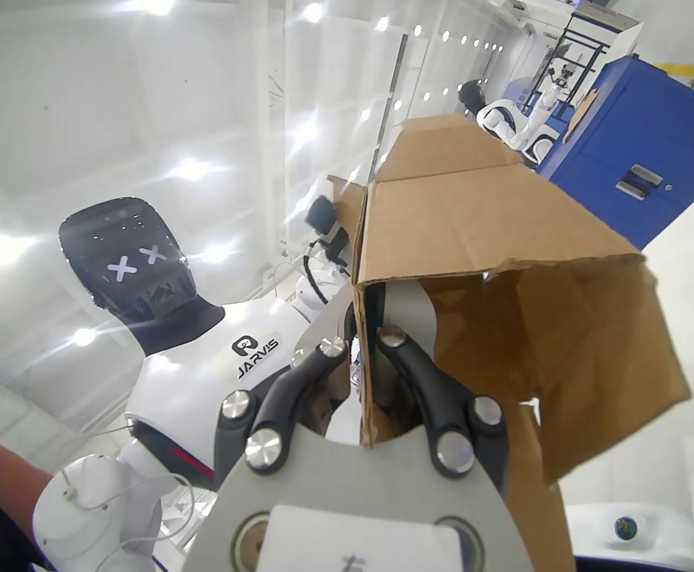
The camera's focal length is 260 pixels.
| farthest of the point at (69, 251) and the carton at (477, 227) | point at (69, 251) |
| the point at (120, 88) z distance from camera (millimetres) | 2510 |
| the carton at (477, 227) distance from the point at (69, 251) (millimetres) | 539 |
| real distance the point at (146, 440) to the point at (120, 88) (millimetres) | 3762 |
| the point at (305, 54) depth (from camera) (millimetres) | 3545 |
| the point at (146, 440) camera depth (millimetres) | 323 |
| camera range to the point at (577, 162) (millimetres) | 877 |
